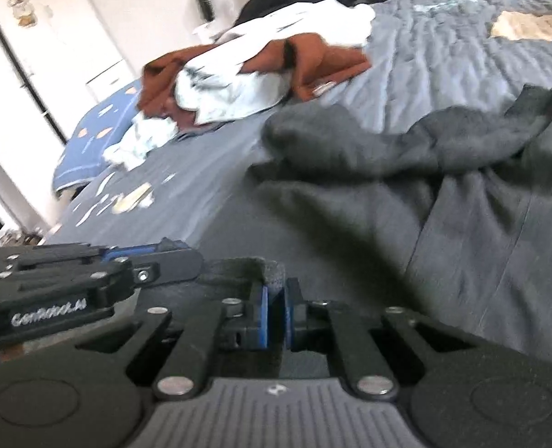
Question: camera-to-pixel column 235, row 207 minus camera-to-pixel column 458, row 292?
Answer: ~16.2cm.

Question: Judging from the image, how far is pixel column 22, row 199 from pixel column 402, row 372?
Answer: ~193.2cm.

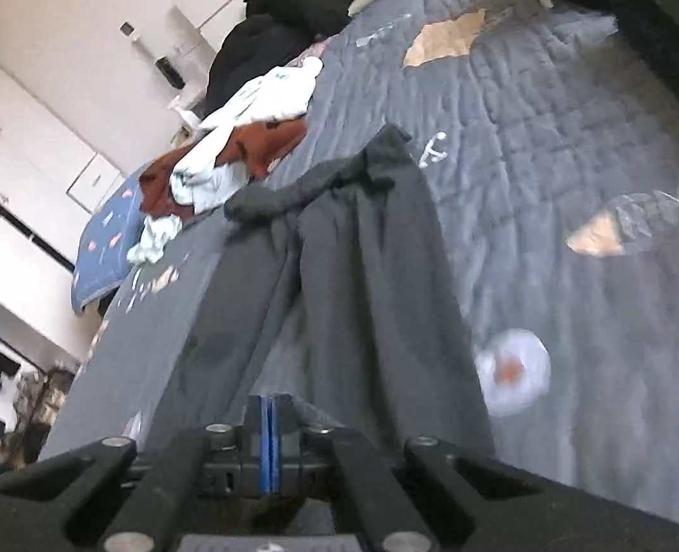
Question: camera-to-pixel column 83, row 160 minus camera-to-pixel column 263, row 246?
Answer: ~158.8cm.

Question: Judging from the image, how far is pixel column 604, row 95 from pixel column 253, row 138?
Answer: ~65.4cm.

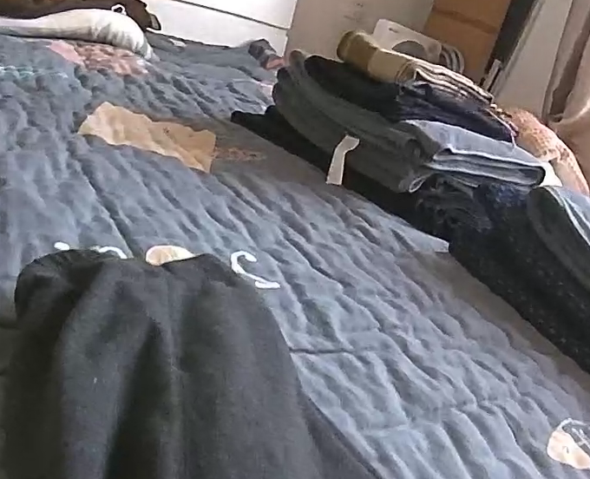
Question: camera-to-pixel column 573, row 9 minus camera-to-pixel column 343, row 220?
Answer: ~90.1cm.

Question: Judging from the image, how far is pixel column 166, row 190 from pixel column 202, row 324?
Answer: ~33.4cm.

